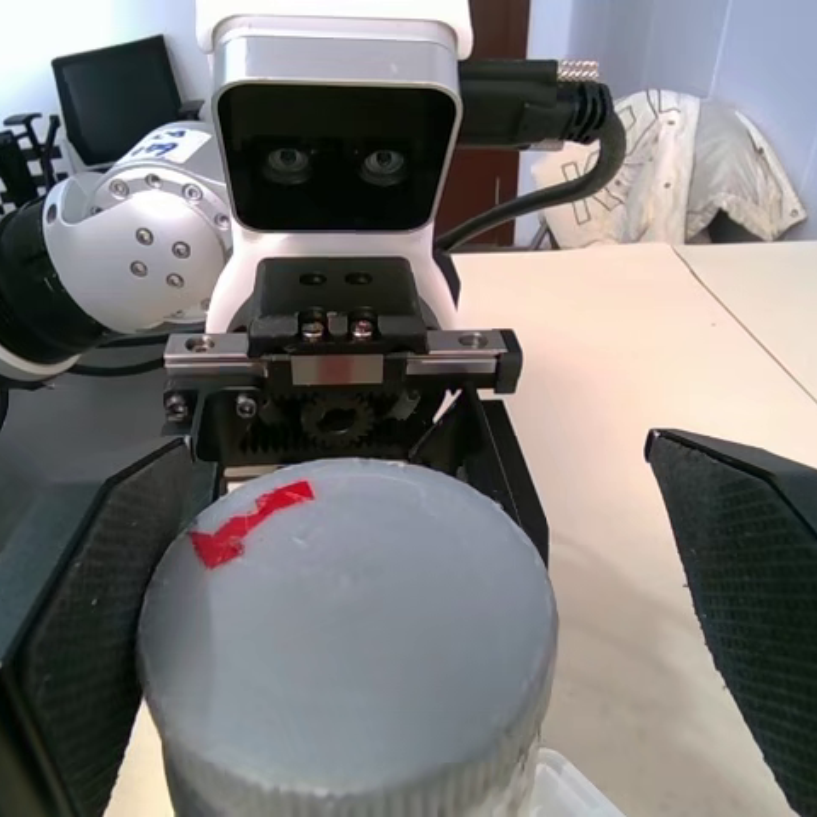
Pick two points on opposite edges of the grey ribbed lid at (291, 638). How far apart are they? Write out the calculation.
Actual size ≈ 4.5 cm
Endpoints: (138, 638), (555, 638)
Apparent size = 555 - 138 = 417 px
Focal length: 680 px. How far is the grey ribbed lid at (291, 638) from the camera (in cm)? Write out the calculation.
Depth = focal length · actual size / apparent size = 680 · 4.5 / 417 = 7.3 cm
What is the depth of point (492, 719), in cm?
6.5
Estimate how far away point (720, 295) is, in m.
0.534
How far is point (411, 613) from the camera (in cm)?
7.4
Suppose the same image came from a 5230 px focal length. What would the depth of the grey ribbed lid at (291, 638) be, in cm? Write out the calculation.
Depth = focal length · actual size / apparent size = 5230 · 4.5 / 417 = 56.4 cm
